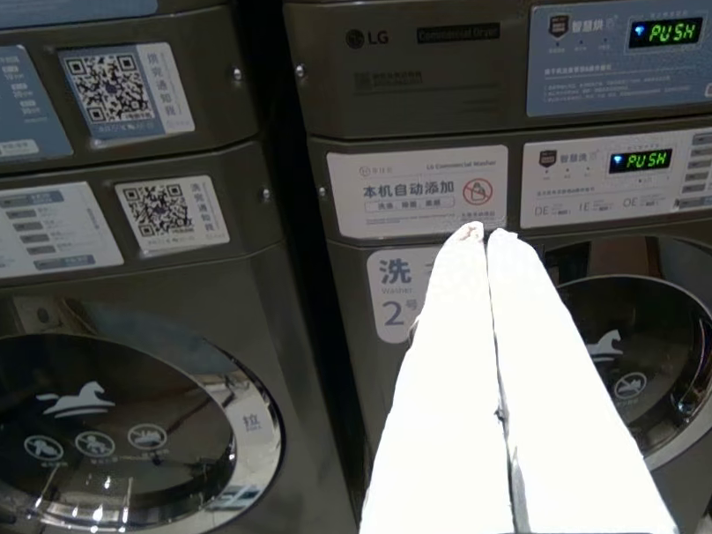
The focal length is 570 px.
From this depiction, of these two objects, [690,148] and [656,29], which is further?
[690,148]

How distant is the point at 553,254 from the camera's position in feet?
2.246

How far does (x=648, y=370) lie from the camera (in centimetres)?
82.5

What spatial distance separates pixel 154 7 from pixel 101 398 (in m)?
0.548

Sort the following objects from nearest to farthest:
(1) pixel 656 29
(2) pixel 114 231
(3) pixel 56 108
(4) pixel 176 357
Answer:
(1) pixel 656 29
(3) pixel 56 108
(2) pixel 114 231
(4) pixel 176 357

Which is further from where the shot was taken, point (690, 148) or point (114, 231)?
point (114, 231)

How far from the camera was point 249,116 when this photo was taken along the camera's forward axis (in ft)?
2.060

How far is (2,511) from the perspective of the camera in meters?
0.969

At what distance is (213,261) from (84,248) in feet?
0.444

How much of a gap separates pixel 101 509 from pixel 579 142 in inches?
36.06

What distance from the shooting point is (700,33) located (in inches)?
20.60

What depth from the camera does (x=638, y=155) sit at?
601mm

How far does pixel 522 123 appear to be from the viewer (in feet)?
1.912

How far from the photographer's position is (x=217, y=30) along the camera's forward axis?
0.573 m

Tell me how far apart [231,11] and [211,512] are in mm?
791

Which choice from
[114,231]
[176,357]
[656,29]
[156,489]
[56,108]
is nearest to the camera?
[656,29]

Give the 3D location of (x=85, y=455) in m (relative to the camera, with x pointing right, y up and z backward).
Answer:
(-0.401, -0.284, -0.921)

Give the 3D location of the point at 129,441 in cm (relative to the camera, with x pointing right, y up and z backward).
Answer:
(-33.1, -26.1, -90.4)

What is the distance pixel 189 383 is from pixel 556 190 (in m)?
0.557

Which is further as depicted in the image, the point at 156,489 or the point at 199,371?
the point at 156,489

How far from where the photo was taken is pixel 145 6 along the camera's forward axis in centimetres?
54.2

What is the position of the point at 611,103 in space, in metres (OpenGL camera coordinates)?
(0.259, 0.167, -0.566)

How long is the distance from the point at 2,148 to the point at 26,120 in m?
0.043
